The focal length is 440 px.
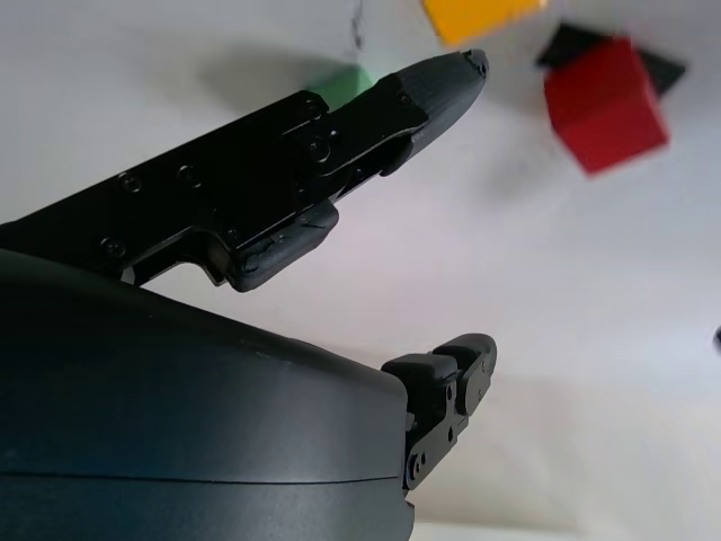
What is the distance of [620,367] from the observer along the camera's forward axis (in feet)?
2.163

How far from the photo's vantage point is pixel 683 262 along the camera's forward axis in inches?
16.42

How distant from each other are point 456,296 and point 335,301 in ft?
0.489

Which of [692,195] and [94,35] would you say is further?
[692,195]

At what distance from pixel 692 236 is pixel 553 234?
0.117 m

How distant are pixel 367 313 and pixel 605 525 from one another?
69.0 cm

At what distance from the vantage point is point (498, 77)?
264 mm

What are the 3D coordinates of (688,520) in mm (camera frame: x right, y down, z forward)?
(633, 493, 872)

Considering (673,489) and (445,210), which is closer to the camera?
(445,210)

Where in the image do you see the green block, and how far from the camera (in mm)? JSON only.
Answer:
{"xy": [344, 82], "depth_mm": 274}

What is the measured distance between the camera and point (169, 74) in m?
0.285

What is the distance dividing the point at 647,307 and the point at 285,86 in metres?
0.452

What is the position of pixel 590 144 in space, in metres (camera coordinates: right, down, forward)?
(0.123, -0.071, 0.244)

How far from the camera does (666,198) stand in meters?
0.344

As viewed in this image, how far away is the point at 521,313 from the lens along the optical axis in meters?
0.536

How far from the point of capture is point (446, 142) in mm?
312

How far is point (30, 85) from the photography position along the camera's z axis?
30.0cm
